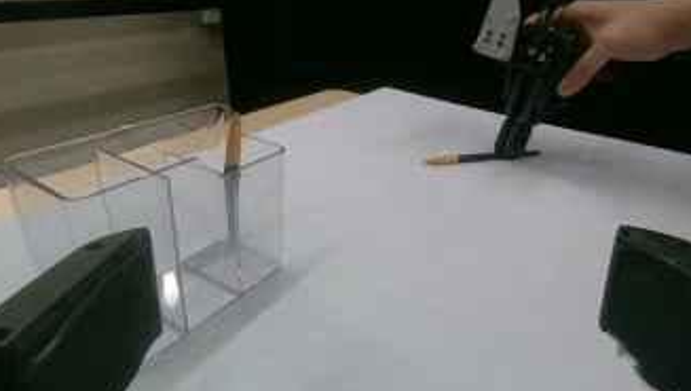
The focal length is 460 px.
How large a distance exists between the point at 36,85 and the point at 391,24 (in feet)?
3.599

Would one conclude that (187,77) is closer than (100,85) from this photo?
No

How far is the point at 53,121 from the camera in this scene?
1426 millimetres

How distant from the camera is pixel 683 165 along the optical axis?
0.524 m

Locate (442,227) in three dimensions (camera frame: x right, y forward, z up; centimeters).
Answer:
(7.9, 37.5, -2.6)

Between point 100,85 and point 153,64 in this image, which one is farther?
point 153,64

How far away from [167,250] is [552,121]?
49.67 inches

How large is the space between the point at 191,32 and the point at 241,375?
1809mm

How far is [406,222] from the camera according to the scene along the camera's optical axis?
37.8cm

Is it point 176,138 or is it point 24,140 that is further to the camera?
point 24,140

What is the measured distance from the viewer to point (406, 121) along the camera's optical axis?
61.2cm

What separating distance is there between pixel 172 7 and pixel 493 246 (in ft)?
3.826

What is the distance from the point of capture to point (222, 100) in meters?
2.044

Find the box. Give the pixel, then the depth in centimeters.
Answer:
[45, 203], 17.9 centimeters

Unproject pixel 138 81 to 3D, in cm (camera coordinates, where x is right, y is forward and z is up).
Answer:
(-75.1, 165.1, 41.2)

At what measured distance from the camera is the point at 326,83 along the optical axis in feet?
5.574

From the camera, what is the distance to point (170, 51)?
5.682 ft

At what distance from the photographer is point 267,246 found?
28.7 centimetres
